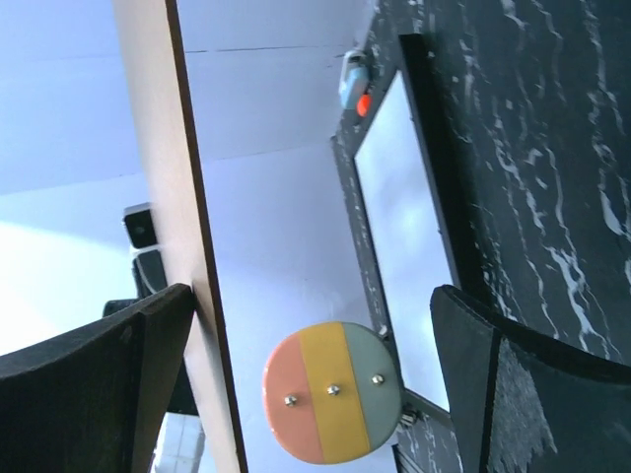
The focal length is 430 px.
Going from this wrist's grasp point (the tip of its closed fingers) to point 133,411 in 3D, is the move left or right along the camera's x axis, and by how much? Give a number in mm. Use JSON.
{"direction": "left", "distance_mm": 42}

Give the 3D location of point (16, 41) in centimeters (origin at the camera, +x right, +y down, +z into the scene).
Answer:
(-39.2, -25.6, 57.4)

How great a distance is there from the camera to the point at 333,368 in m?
0.731

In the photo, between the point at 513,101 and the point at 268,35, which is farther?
the point at 268,35

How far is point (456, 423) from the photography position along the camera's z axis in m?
0.117

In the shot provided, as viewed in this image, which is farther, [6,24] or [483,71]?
[6,24]

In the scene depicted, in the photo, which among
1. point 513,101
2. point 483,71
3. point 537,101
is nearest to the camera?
point 537,101

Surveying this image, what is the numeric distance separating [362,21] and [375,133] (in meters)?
0.171

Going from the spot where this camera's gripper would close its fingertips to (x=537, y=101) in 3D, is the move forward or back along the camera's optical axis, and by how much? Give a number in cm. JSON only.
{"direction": "forward", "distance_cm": 14.2}

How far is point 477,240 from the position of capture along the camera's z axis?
41.3 cm

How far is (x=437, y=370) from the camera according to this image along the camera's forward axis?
55.2cm

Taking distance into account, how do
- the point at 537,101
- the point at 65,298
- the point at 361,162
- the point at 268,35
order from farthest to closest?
1. the point at 65,298
2. the point at 361,162
3. the point at 268,35
4. the point at 537,101

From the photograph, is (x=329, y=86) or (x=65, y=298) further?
(x=65, y=298)

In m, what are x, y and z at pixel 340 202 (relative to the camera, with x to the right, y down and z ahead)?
(0.063, -0.084, 1.058)

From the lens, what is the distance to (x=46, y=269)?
976 millimetres

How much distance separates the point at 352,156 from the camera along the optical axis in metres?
0.837

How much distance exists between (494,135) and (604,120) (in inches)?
4.61

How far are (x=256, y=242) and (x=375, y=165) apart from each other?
0.448m

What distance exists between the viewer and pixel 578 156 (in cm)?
26.3

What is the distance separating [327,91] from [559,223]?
62.0cm

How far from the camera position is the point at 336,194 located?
1.061 m

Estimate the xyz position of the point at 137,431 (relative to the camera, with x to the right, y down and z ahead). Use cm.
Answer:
(-4.4, 4.8, 10.6)

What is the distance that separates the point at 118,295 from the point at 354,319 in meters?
0.539

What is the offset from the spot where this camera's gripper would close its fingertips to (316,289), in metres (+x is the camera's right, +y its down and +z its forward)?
(0.007, 0.106, 0.863)

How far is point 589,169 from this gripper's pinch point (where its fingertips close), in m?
0.211

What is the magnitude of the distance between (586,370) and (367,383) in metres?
0.699

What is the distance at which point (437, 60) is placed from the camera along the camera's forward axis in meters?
0.427
